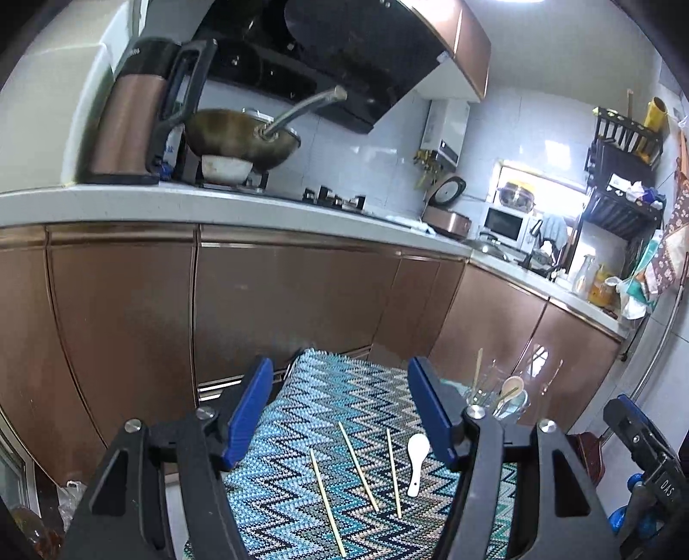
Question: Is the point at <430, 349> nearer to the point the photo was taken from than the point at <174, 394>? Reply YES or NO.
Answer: NO

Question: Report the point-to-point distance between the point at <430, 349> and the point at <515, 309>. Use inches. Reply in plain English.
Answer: Approximately 19.7 inches.

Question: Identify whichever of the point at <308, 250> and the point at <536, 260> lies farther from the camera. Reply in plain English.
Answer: The point at <536, 260> is the farther one.

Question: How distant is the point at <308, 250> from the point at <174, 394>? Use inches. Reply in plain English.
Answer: Around 16.2 inches, point to point.

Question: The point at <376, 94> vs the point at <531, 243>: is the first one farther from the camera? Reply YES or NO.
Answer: NO

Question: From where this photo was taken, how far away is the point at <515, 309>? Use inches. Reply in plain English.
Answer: About 39.9 inches from the camera.

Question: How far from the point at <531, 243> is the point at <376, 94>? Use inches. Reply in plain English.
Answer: Just about 48.8 inches.

